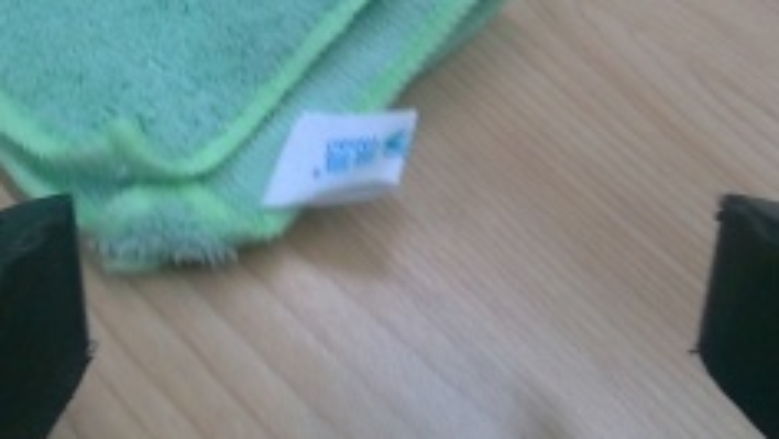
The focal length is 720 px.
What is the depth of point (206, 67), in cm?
16.1
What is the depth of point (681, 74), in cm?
17.7
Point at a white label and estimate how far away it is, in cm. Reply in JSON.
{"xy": [348, 150], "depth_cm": 14.7}
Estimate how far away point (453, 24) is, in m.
0.164
